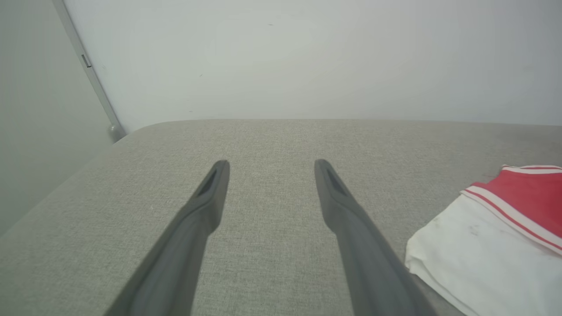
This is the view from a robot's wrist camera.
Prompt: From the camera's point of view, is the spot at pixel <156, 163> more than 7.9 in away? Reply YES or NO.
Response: YES.

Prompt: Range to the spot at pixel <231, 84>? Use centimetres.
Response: About 61.2 cm.

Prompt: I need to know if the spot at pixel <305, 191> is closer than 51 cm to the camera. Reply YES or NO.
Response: YES.

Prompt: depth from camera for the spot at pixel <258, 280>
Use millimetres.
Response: About 173 mm.

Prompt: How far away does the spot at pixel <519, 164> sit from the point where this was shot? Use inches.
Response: About 10.7 in.

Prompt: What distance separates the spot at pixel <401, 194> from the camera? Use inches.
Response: About 9.4 in.

